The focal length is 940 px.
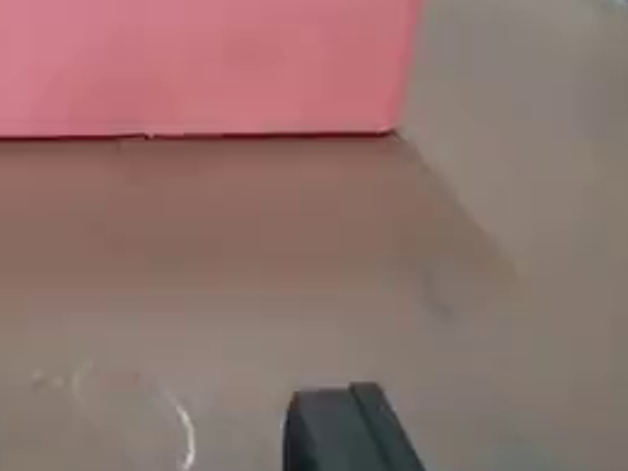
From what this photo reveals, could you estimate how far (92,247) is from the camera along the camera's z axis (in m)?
0.303

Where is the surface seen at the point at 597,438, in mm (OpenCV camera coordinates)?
(66, 47, 243)

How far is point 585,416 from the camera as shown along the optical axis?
251mm

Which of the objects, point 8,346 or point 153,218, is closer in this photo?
point 8,346

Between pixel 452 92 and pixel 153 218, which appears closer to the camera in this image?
pixel 153 218

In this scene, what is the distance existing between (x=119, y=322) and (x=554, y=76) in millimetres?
318

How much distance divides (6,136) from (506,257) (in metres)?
0.203

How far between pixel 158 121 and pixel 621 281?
0.602 feet

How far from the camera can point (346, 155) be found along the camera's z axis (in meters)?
0.390

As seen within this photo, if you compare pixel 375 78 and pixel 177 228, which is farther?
pixel 375 78

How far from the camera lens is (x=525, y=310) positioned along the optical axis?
0.293 m

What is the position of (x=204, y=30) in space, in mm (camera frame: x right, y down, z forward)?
(-44, -82, 366)

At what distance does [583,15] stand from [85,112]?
1.259ft

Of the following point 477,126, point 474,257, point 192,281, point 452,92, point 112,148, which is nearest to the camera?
point 192,281

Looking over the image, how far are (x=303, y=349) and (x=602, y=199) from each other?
6.21 inches

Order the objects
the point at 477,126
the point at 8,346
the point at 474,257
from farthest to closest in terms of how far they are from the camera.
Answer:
the point at 477,126
the point at 474,257
the point at 8,346

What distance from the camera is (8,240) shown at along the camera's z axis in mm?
301

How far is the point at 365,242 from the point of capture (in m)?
0.323

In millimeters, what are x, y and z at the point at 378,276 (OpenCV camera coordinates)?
(19, 12, 302)

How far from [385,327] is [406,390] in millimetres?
28

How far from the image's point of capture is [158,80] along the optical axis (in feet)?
1.227

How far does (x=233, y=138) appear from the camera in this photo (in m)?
0.397

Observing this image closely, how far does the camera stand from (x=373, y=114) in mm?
402
